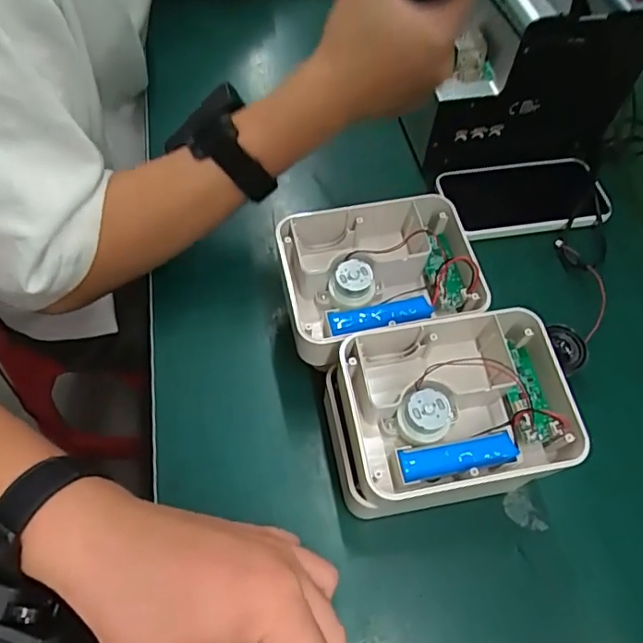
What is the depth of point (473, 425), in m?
0.306
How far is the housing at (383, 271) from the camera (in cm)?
37.7
